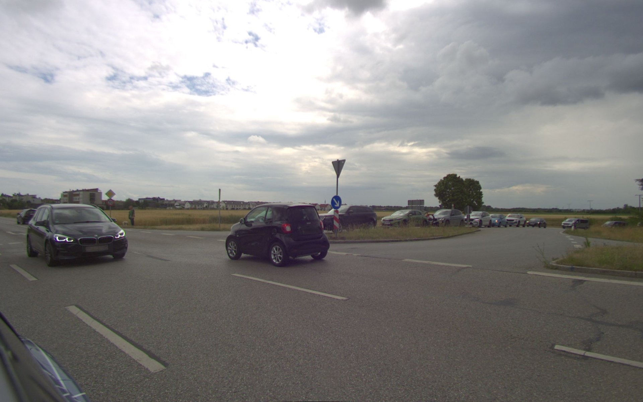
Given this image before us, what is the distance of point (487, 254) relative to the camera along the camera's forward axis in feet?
32.7

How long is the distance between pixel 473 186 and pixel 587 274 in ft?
202

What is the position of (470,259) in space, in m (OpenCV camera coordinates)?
(4.13, 1.54, 8.98)

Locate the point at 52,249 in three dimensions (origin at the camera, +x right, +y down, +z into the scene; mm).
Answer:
(-6639, 1203, 8383)

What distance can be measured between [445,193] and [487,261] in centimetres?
5286

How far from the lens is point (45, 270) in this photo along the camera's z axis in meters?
8.22

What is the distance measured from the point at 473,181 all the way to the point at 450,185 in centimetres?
723

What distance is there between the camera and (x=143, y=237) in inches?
672

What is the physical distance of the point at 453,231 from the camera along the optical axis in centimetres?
1878

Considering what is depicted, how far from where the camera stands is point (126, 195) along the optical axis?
3016cm

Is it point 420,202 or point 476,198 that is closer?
point 420,202

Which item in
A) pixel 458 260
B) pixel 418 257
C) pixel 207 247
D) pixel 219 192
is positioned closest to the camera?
pixel 458 260

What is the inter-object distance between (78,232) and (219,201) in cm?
1458

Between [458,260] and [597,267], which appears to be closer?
[597,267]

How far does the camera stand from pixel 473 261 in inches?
333

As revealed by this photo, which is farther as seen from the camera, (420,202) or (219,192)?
(420,202)

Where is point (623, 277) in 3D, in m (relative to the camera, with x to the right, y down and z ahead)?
(5.82, 1.43, 6.34)

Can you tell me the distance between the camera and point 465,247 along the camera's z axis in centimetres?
1205

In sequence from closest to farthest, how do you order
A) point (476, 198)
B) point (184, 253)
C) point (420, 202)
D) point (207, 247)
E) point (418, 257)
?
point (418, 257), point (184, 253), point (207, 247), point (420, 202), point (476, 198)

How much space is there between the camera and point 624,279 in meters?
6.19

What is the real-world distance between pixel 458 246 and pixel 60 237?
1236 cm

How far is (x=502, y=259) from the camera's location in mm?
8707

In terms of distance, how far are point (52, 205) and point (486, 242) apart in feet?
52.3
